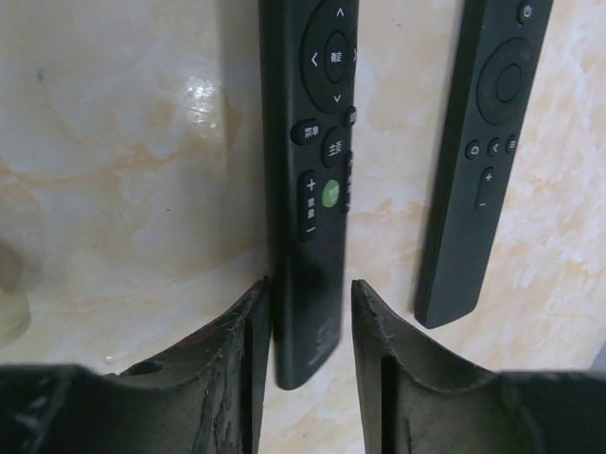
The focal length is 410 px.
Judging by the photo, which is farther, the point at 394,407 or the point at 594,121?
the point at 594,121

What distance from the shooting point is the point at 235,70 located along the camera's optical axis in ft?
0.389

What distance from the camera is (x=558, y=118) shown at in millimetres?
201

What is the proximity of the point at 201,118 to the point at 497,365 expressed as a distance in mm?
268

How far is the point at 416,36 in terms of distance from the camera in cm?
14.2

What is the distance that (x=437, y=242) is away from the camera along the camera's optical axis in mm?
179

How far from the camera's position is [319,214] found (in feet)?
0.429

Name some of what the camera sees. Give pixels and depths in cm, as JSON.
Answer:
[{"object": "remote control", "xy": [304, 142], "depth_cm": 11.7}]

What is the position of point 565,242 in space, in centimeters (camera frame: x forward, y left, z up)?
(25.8, -17.2, -1.0)

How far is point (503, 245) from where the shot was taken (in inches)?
8.79

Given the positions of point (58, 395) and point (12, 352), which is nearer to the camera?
point (58, 395)

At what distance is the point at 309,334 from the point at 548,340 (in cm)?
25.6

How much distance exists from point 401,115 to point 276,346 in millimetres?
97

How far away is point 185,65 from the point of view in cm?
11.2

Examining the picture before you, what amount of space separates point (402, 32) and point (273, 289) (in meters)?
0.098

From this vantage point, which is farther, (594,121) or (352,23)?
(594,121)

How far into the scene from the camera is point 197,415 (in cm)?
6.1

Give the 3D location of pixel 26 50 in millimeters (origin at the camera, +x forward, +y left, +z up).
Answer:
(96, 63, 40)
